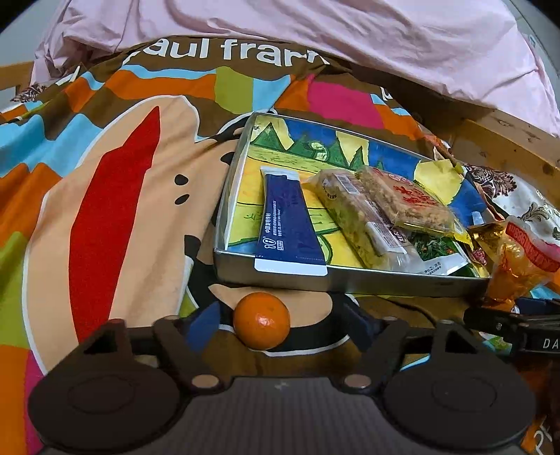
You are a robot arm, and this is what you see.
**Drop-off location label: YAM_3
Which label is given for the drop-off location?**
The drop-off location label is YAM_3.

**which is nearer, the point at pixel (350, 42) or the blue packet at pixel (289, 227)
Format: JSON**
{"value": "blue packet"}

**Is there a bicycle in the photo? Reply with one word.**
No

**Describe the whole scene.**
A boldly patterned, multicoloured cloth is spread out under a silver-rimmed tray filled with packets. A small round orange object lies in front of the tray, near the black gripper parts at the bottom of the view. Pale pink fabric and some wooden parts can be seen in the background.

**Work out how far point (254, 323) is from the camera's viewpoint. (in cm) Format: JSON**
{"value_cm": 13.1}

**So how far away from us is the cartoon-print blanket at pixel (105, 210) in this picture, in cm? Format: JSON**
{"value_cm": 16.1}

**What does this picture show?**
A tray holding several packets sits on a colourful patterned cloth, with a small round orange object in front of it and a black gripper at the bottom edge.

